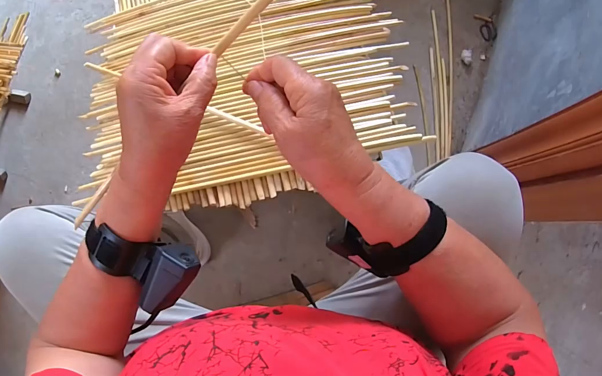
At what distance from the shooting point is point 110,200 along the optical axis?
24.8 centimetres

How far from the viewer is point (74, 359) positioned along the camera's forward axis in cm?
23.4

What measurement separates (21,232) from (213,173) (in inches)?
11.74

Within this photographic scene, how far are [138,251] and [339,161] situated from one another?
169mm

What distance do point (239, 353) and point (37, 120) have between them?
981 mm

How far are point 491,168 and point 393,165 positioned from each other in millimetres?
418

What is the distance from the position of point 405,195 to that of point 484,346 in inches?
6.16

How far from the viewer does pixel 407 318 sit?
1.164 ft

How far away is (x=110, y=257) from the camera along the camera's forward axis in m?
0.249

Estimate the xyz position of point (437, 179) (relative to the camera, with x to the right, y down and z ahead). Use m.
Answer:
(0.149, -0.008, 0.369)

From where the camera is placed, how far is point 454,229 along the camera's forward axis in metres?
0.279

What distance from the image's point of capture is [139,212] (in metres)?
0.247

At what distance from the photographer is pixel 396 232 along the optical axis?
10.44 inches

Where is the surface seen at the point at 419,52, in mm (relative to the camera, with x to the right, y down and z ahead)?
(310, -325, 816)

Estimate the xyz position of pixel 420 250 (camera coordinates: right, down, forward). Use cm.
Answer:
(9.6, 4.8, 27.0)

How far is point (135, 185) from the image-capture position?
24.0 centimetres

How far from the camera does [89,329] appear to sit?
0.818 feet

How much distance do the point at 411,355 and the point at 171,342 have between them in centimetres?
18.5
